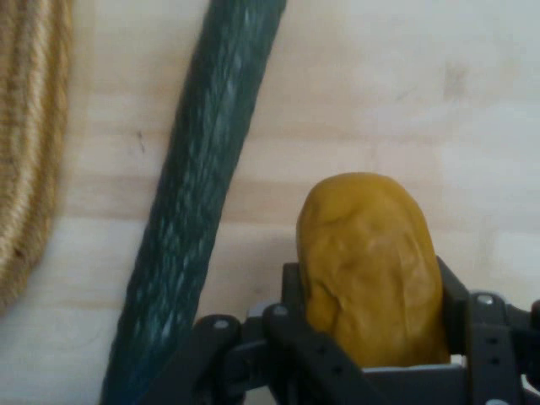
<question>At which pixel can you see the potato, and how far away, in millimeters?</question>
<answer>(372,267), 152 millimetres</answer>
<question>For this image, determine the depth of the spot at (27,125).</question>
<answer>242 millimetres</answer>
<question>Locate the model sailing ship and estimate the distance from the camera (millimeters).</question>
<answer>not found</answer>
